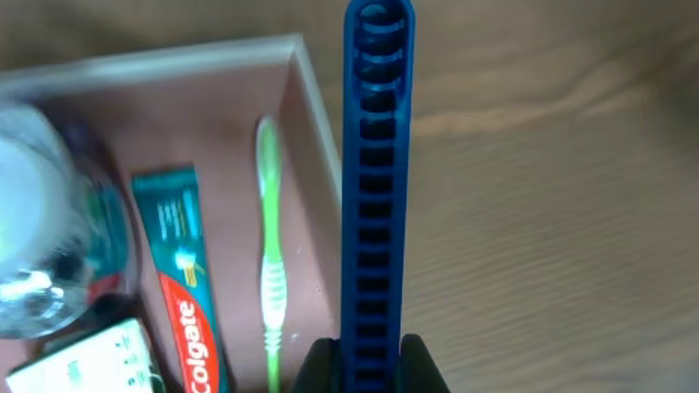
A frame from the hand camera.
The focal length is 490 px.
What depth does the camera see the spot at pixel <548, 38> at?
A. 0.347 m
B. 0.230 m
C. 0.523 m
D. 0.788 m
A. 0.347 m
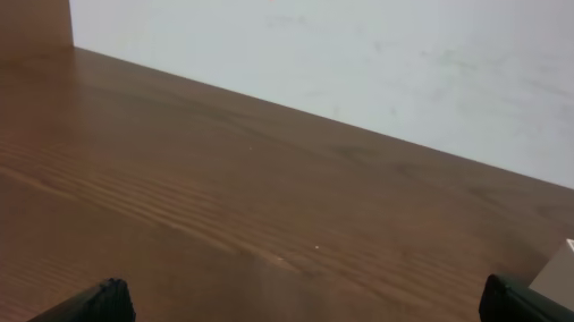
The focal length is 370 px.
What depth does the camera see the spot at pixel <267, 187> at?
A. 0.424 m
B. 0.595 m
A. 0.424 m
